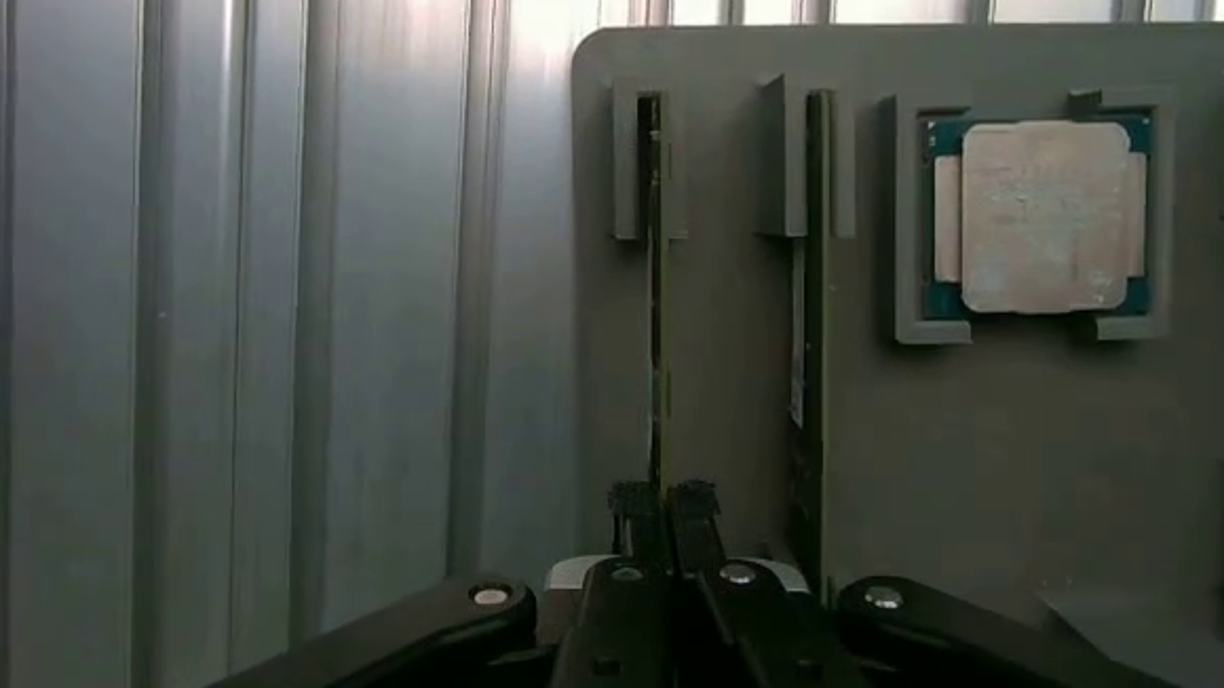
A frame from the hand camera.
Input: the depth at the square silver processor seen at 1052,190? Report lengths in mm.
Output: In camera coordinates, the square silver processor seen at 1052,190 has a depth of 186 mm.
Input: I need the width of the square silver processor seen at 1052,190. Report lengths in mm.
Output: To fit around the square silver processor seen at 1052,190, the fingers should spread 42 mm.
